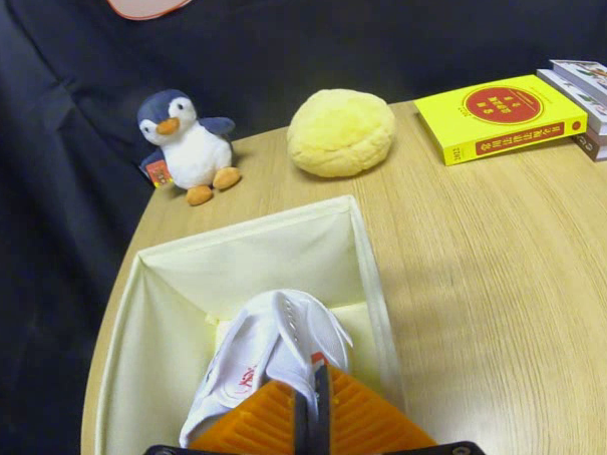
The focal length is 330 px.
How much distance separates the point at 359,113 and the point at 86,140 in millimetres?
767

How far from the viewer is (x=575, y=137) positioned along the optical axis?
39.0 cm

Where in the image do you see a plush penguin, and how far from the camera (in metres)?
(187,145), 0.514 metres

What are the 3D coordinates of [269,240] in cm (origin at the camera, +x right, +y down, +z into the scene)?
(-2.5, 1.0, 24.0)

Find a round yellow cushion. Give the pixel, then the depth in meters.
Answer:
(341, 132), 0.422 meters

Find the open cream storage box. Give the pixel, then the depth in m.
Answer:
(139, 333), 0.225 m

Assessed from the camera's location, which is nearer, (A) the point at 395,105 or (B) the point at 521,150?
(B) the point at 521,150

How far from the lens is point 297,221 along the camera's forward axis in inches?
8.93

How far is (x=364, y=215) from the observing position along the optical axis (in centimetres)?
43.0

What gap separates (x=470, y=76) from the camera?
0.585 metres

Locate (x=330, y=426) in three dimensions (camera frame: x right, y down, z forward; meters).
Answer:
(0.009, 0.075, 0.090)

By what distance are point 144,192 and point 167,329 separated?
802 mm

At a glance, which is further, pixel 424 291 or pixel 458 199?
pixel 458 199

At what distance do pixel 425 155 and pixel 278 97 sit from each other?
0.402 m

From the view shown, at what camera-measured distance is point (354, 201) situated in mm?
221

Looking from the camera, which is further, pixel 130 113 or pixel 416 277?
pixel 130 113

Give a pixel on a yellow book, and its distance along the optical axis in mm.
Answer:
[499,117], 413 mm

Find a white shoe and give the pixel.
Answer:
(270,353)

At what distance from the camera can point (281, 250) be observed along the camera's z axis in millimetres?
250

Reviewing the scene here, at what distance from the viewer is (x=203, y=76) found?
0.671 m

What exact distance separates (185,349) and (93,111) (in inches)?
32.48

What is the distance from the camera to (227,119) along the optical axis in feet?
1.729
